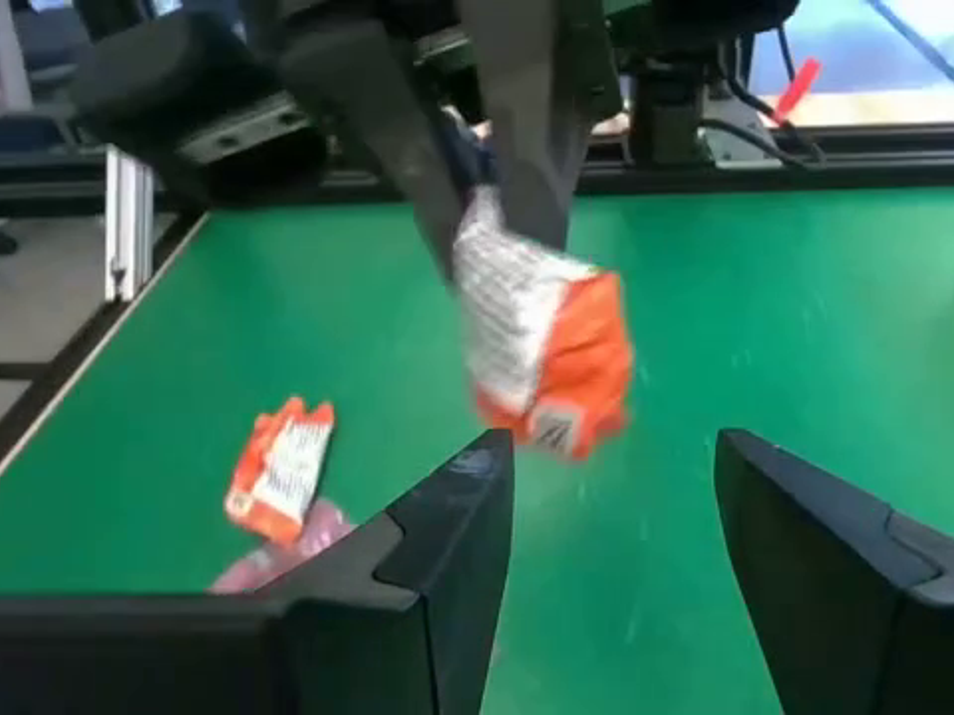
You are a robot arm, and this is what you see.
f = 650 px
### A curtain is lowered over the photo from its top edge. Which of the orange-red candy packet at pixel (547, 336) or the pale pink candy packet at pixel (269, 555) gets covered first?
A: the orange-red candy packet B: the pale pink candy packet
A

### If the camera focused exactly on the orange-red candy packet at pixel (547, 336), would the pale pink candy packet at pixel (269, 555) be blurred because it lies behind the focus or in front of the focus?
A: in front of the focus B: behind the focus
B

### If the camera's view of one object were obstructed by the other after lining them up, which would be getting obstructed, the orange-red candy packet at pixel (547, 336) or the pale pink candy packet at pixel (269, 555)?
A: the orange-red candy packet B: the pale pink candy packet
B

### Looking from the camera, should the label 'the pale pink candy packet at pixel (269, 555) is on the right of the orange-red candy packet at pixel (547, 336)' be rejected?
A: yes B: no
A

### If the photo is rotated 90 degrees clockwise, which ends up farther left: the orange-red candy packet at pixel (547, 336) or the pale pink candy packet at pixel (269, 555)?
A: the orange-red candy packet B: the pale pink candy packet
B

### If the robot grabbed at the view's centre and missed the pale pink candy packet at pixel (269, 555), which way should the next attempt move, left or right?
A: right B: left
B

